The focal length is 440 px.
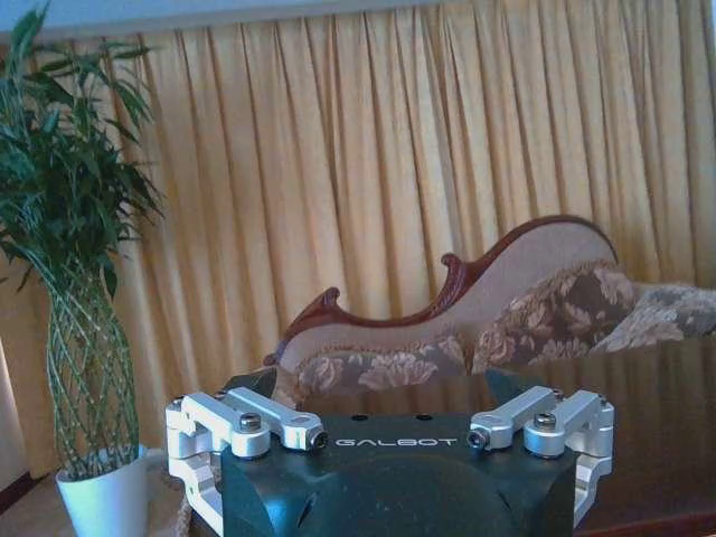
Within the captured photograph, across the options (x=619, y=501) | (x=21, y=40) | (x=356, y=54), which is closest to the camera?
(x=619, y=501)

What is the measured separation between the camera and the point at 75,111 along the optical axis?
1774 mm

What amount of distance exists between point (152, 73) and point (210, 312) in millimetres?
1336

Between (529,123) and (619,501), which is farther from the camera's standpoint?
(529,123)

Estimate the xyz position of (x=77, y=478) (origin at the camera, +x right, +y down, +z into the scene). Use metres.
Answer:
(-1.118, 0.811, 1.737)

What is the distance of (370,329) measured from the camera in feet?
6.486

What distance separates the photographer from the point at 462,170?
2575 mm

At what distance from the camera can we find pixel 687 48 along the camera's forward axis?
8.643 feet

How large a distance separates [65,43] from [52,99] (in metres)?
0.707

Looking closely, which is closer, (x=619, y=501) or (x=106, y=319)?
(x=619, y=501)

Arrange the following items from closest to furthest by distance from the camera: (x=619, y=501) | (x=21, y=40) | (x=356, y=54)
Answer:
1. (x=619, y=501)
2. (x=21, y=40)
3. (x=356, y=54)

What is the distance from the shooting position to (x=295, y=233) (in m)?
2.501

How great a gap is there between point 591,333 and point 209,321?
6.273ft

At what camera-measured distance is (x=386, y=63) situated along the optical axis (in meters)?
2.476

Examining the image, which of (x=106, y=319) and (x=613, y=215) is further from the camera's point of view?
(x=613, y=215)

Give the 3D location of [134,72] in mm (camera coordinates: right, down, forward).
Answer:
(-1208, -1087, 2354)

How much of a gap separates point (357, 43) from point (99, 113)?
1438 millimetres

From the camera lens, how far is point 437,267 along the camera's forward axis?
8.260 feet

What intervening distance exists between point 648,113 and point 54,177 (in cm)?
313.7

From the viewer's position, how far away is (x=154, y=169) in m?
2.389

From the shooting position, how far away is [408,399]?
2.496 ft

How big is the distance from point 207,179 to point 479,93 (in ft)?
5.302

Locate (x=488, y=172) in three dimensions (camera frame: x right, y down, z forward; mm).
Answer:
(749, -589, 2559)
